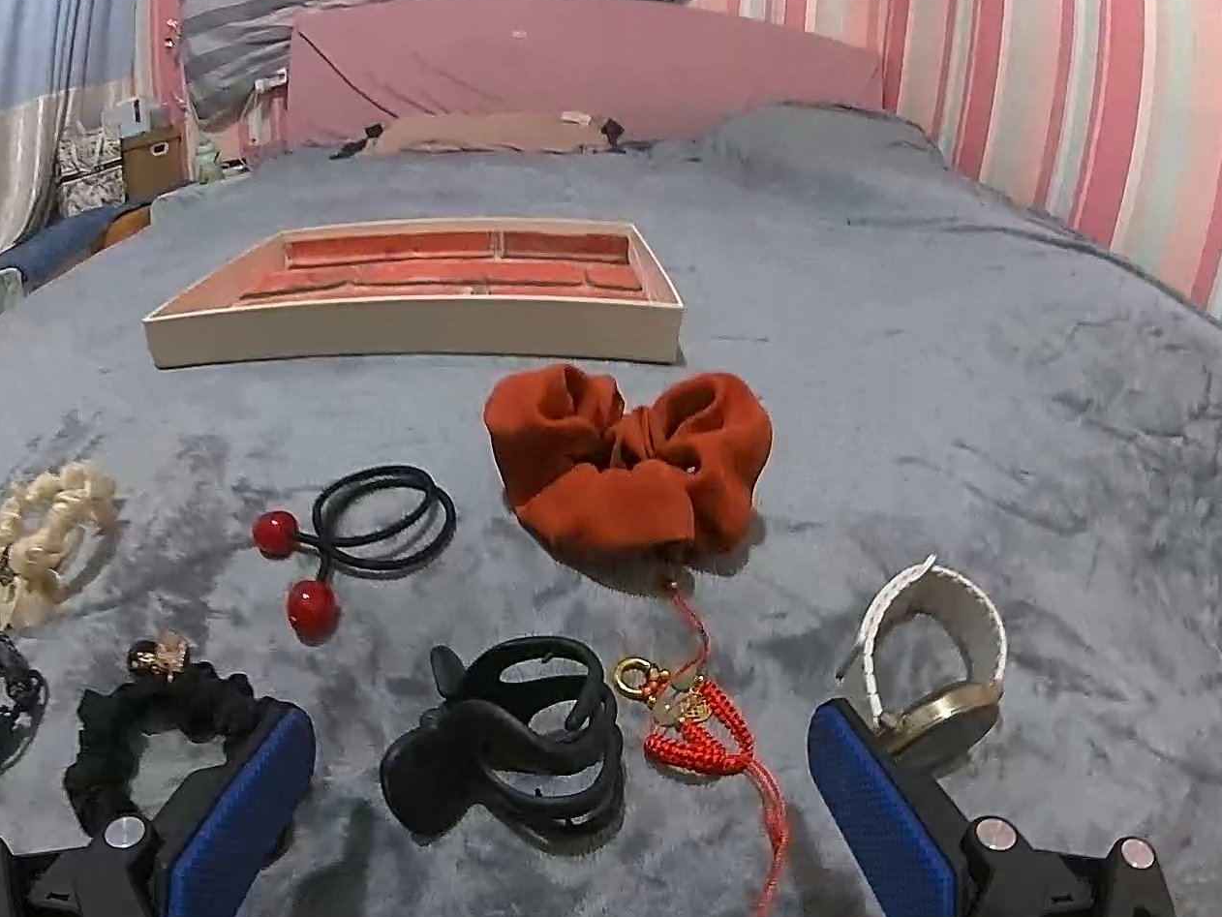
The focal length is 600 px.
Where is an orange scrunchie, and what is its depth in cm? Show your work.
Location: (601, 480)
Endpoints: (494, 457), (760, 470)
Size in pixels = sqrt((760 - 494)**2 + (470 - 457)**2) = 266 px
Actual size ~ 9.0 cm
Depth = focal length * actual size / size in pixels = 600 * 9.0 / 266 = 20.3 cm
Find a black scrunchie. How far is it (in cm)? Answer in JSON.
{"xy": [193, 699], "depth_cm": 13.3}
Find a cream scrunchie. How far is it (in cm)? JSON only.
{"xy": [42, 559], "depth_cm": 15.5}
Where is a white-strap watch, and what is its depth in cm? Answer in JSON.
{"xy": [934, 729], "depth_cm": 13.1}
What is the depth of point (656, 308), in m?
0.305
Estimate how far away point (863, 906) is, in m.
0.114
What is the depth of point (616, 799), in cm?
13.9
